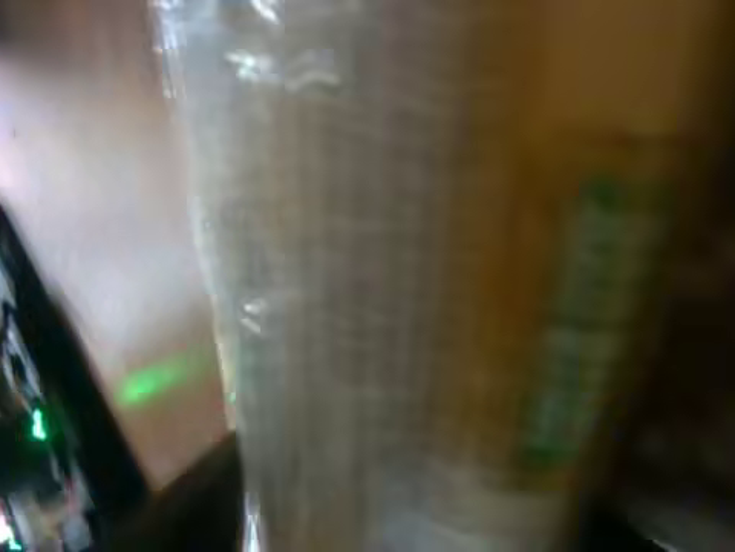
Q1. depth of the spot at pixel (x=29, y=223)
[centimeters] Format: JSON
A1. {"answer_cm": 36.0}

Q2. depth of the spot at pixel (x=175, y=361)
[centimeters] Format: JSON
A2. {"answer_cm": 22.4}

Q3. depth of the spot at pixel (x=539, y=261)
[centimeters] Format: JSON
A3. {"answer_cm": 7.3}

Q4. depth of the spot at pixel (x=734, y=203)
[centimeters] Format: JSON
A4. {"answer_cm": 6.2}

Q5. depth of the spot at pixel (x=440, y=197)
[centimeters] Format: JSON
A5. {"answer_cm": 7.1}

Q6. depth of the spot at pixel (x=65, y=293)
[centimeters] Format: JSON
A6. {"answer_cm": 34.1}

